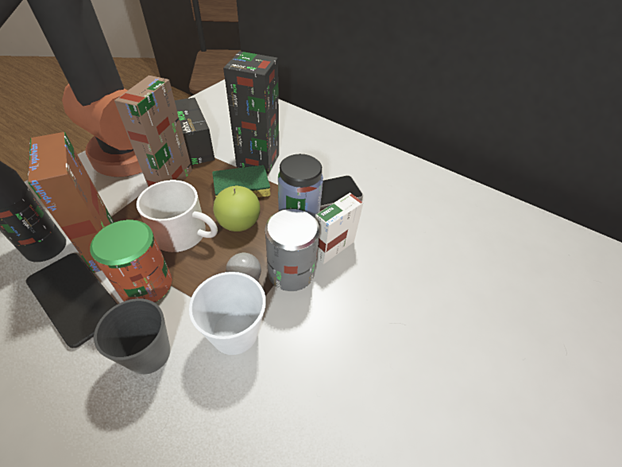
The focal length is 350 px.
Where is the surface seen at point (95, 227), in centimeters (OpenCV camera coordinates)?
(-29.5, -0.8, 48.0)

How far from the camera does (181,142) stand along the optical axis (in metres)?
0.640

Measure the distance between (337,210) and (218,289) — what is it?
0.664 feet

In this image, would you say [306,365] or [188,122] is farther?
[188,122]

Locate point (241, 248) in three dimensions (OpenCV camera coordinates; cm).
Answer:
(-11.5, 2.5, 58.3)

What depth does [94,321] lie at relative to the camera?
0.479 meters

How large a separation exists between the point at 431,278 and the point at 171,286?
408 mm

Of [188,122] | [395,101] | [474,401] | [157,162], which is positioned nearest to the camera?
[474,401]

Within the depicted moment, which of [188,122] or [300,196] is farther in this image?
[188,122]

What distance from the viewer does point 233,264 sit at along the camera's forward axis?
0.502 meters

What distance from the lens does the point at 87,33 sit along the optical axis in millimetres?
521

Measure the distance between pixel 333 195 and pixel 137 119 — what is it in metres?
0.349

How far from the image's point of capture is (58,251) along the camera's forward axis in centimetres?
55.4

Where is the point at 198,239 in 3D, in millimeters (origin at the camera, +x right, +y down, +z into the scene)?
(-188, 10, 582)

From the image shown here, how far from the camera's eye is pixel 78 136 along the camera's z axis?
2011 millimetres

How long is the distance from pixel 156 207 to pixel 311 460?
44.0 centimetres

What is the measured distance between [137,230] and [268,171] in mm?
310

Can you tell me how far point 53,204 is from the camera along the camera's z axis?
0.430 meters

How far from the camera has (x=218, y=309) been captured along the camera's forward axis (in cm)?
48.3

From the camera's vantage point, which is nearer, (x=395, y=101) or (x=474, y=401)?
(x=474, y=401)

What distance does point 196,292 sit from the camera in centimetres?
43.3

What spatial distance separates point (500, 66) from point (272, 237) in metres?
0.539

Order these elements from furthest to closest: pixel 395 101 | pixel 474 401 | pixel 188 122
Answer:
pixel 395 101
pixel 188 122
pixel 474 401
